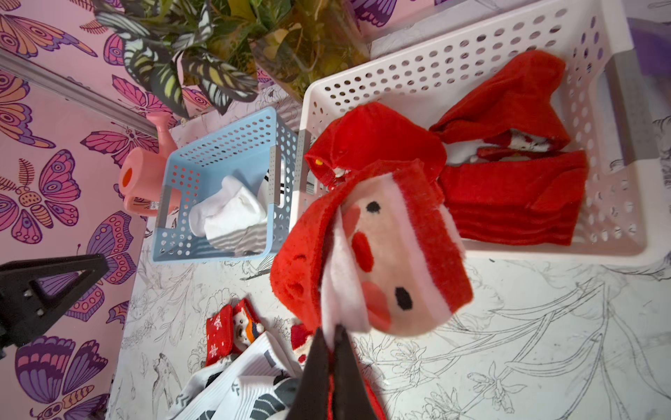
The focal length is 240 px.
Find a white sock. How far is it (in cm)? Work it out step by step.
Position in the image: (196, 213)
Edges: (191, 230), (234, 177)
Size in pixels = sqrt((234 - 191)**2 + (230 - 177)**2) = 68 px
Actual size ~ 13.8 cm
Depth = focal length * actual size / size in pixels = 240 * 13.8 / 68 = 48.7 cm
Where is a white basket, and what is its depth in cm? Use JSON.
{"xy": [420, 79], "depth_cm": 29.5}
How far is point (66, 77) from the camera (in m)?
0.570
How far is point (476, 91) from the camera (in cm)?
25.4
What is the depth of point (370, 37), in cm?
40.7
